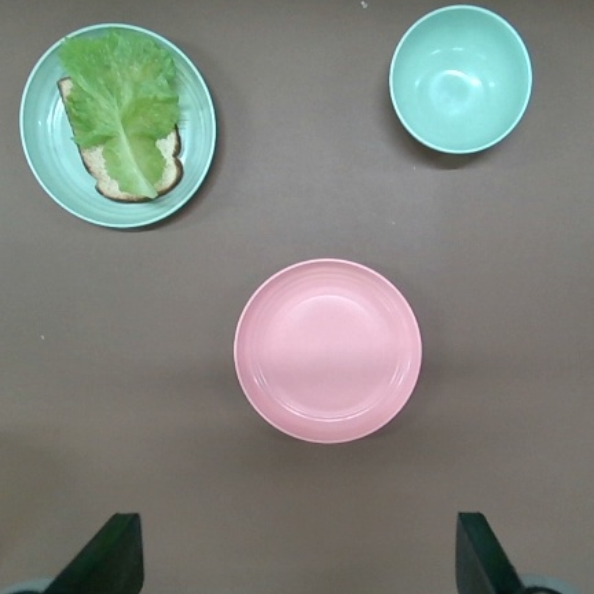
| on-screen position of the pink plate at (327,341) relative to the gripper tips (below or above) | above |
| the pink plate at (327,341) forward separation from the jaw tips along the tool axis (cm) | 42 |
